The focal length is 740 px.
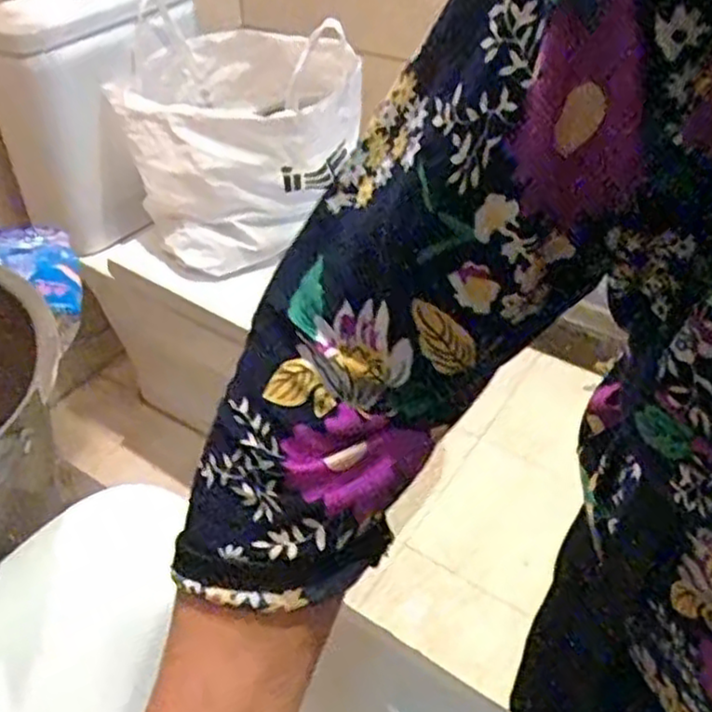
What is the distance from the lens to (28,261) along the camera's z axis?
65.9cm

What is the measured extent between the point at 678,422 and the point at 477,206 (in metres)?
0.11

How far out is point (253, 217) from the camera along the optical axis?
96.3cm

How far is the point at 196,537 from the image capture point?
27.0 centimetres

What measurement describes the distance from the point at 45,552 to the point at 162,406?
0.94 metres

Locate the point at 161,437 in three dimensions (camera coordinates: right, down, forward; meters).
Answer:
(-0.352, 0.148, 1.318)

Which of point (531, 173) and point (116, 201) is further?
point (116, 201)

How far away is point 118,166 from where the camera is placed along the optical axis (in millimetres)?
1027

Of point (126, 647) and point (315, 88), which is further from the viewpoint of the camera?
point (315, 88)

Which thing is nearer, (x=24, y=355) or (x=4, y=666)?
(x=4, y=666)

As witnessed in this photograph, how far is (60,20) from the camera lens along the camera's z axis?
742mm

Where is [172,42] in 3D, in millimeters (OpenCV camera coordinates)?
(-225, -384, 889)

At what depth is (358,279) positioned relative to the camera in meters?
0.27

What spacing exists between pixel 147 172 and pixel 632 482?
0.70 meters

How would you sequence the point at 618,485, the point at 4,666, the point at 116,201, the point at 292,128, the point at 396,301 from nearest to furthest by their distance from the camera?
the point at 396,301
the point at 4,666
the point at 618,485
the point at 292,128
the point at 116,201

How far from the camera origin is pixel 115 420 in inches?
50.07

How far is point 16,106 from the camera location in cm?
80.1

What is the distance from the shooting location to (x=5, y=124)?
0.82 metres

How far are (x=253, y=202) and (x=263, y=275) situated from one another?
0.12 meters

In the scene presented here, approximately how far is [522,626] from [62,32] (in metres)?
1.02

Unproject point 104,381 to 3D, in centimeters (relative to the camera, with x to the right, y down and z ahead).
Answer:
(-43.6, 4.4, 125.8)

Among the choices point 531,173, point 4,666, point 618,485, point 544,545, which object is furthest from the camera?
point 544,545

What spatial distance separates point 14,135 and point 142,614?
0.67 m
